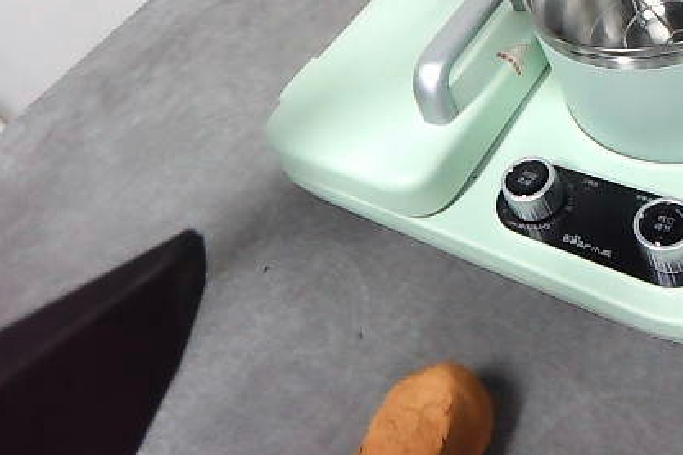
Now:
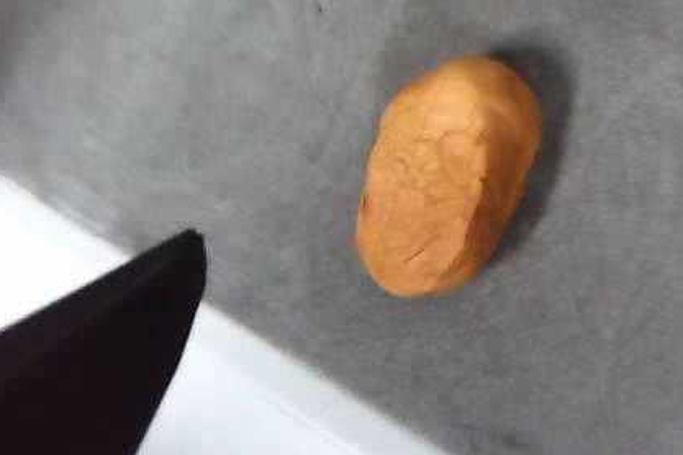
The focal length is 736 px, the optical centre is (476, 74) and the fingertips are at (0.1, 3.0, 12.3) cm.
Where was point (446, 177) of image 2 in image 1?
[420, 435]
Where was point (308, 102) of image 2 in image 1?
[333, 400]
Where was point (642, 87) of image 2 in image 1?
[565, 413]
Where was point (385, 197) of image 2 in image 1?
[376, 446]
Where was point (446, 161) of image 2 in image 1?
[422, 424]
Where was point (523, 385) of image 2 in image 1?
out of view
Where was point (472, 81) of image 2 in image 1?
[451, 373]
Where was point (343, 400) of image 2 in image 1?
out of view
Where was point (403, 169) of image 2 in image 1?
[392, 428]
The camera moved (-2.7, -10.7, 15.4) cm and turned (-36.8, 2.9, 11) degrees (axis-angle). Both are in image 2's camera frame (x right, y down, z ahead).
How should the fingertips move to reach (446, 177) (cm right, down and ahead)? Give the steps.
Match in image 1: (420, 435)
Lens distortion: small
With the camera's turn undone = (420, 435) rotated by (36.8, -2.9, -11) degrees = (408, -54)
Parallax in y = -54 - 177 = -231 px
Pixels from centre = -54 - 74 = -128 px
Depth = (focal length * move down - pixels from centre * move ahead) / parallax = (736 * (-10.7) - (-128) * 15.4) / (-231) = (-7875.2 - (-1971.2)) / (-231) = -5904 / (-231) = 25.6 cm
Right of the camera = (x - centre x) * depth / focal length = (446 - 476) * 25.6 / 736 = -1.0 cm
Down from the camera = (y - centre y) * depth / focal length = (177 - 74) * 25.6 / 736 = 3.6 cm
From the fingertips = (right, down, depth) - fingertips = (-1.0, 3.6, 25.6) - (0.1, 3.0, 12.3) = (-1.1, 0.6, 13.3) cm
Between the fingers? no
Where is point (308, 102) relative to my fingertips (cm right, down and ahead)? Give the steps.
Match in image 1: (333, 400)
Lens distortion: small
With the camera's turn undone = (333, 400) rotated by (36.8, -2.9, -11) degrees = (321, -68)
Parallax in y = -68 - 102 = -170 px
Pixels from centre = -68 - 74 = -142 px
Depth = (focal length * move down - pixels from centre * move ahead) / parallax = (736 * (-10.7) - (-142) * 15.4) / (-170) = (-7875.2 - (-2186.8)) / (-170) = -5688.4 / (-170) = 33.5 cm
Right of the camera = (x - centre x) * depth / focal length = (308 - 476) * 33.5 / 736 = -7.6 cm
Down from the camera = (y - centre y) * depth / focal length = (102 - 74) * 33.5 / 736 = 1.3 cm
From the fingertips = (right, down, depth) - fingertips = (-7.6, 1.3, 33.5) - (0.1, 3.0, 12.3) = (-7.7, -1.7, 21.2) cm
Between the fingers? no
